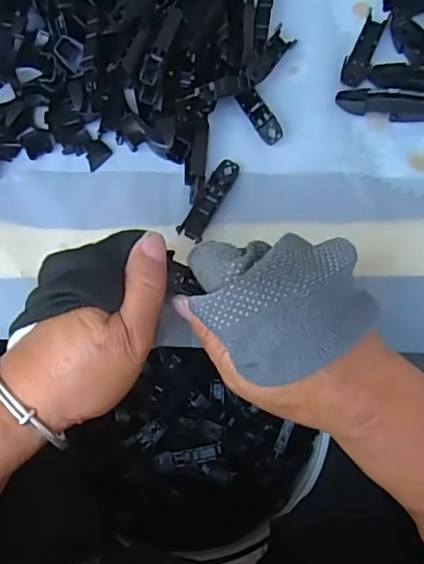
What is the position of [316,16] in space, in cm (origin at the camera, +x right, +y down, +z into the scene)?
(7.8, -20.0, 44.0)

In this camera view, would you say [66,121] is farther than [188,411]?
No

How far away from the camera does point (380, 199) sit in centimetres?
37.8

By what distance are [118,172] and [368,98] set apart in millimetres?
180

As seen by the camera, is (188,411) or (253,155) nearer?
(253,155)

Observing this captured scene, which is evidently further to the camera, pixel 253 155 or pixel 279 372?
pixel 253 155

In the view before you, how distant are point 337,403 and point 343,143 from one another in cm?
20.3

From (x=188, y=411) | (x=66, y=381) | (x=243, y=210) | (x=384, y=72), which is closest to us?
(x=66, y=381)

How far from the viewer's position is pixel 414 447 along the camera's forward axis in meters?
0.271

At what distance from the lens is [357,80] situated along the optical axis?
40.8cm

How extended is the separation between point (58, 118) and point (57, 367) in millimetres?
216

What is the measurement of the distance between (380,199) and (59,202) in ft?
0.716

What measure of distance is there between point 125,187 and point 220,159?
68 millimetres

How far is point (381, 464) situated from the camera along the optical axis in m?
0.273

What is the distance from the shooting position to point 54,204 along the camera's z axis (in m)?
0.372

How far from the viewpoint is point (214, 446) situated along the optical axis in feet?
1.604

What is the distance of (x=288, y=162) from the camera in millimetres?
387

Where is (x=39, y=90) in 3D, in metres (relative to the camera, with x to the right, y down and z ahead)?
(-0.123, -0.135, 0.391)

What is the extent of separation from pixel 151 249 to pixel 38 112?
185mm

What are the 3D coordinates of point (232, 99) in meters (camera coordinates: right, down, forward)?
(0.014, -0.128, 0.401)

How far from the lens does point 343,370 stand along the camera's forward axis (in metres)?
0.267

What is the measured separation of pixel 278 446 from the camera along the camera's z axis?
51.2 centimetres

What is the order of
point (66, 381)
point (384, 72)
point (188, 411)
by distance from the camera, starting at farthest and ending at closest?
point (188, 411)
point (384, 72)
point (66, 381)
